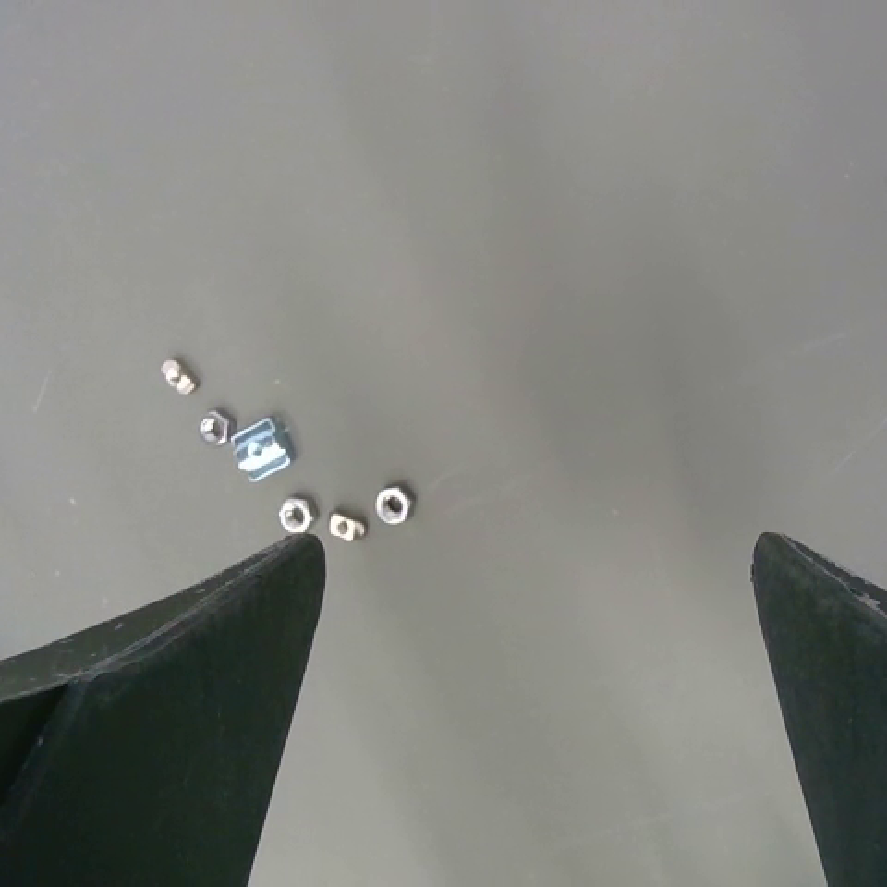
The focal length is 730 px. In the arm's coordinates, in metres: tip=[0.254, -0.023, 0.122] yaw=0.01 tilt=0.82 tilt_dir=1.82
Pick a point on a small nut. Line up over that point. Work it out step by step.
Small nut: pixel (298, 512)
Going straight down, the gripper lands at: (615, 482)
Offset right in the image ≈ -0.125 m
Offset up in the image ≈ -0.017 m
Image right, in the arm's axes = (cos(yaw), sin(yaw)) = (cos(0.01), sin(0.01)) = (1.000, 0.010)
Image up, in the arm's axes = (-sin(yaw), cos(yaw)) = (-0.010, 1.000)
Move = offset right × image right + offset up × image up = -0.125 × (1.000, 0.010) + (-0.017) × (-0.010, 1.000) = (-0.125, -0.018) m
Goal = tip + move = (0.254, -0.023) + (-0.125, -0.018) = (0.129, -0.041) m
Length of the move = √((-0.125)² + (-0.018)²) = 0.126 m
Lined up already (within 0.02 m)? 0.126 ≥ 0.02, so no
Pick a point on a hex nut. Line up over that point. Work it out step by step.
Hex nut: pixel (346, 527)
Going straight down, the gripper lands at: (615, 482)
Offset right in the image ≈ -0.104 m
Offset up in the image ≈ -0.022 m
Image right, in the arm's axes = (cos(yaw), sin(yaw)) = (cos(0.01), sin(0.01)) = (1.000, 0.010)
Image up, in the arm's axes = (-sin(yaw), cos(yaw)) = (-0.010, 1.000)
Move = offset right × image right + offset up × image up = -0.104 × (1.000, 0.010) + (-0.022) × (-0.010, 1.000) = (-0.104, -0.023) m
Goal = tip + move = (0.254, -0.023) + (-0.104, -0.023) = (0.150, -0.046) m
Length of the move = √((-0.104)² + (-0.023)²) = 0.107 m
Lined up already (within 0.02 m)? 0.107 ≥ 0.02, so no
